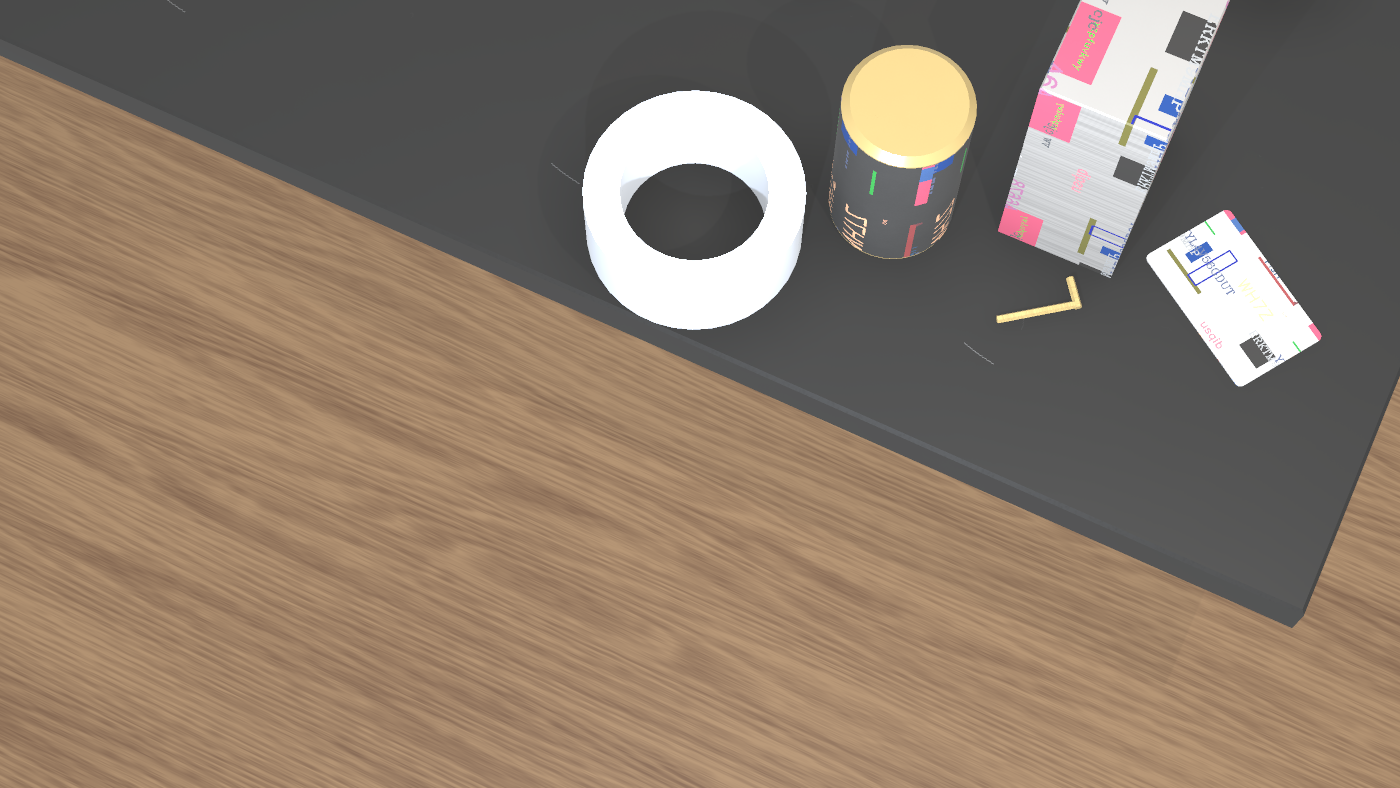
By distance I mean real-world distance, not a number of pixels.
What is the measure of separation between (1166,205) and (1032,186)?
0.107 metres

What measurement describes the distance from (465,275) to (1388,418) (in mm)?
773

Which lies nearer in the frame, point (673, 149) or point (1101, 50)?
point (1101, 50)

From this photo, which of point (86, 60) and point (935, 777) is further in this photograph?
point (935, 777)

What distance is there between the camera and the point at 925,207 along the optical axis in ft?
4.074

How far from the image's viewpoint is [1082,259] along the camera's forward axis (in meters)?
1.294

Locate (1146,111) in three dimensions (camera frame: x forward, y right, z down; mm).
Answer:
(1147, 206, -131)

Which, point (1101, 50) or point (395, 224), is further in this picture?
point (395, 224)

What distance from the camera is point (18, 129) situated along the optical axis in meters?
2.123

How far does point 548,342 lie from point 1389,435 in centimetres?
69.6

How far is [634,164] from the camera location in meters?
1.285

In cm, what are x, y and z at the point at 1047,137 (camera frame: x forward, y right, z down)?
(119.1, 16.7, -12.3)

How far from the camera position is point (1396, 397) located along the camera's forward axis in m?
2.046

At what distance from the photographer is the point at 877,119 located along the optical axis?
119.6cm

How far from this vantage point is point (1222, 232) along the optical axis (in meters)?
1.309

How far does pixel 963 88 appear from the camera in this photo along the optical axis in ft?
3.943

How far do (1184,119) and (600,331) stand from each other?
81.3cm
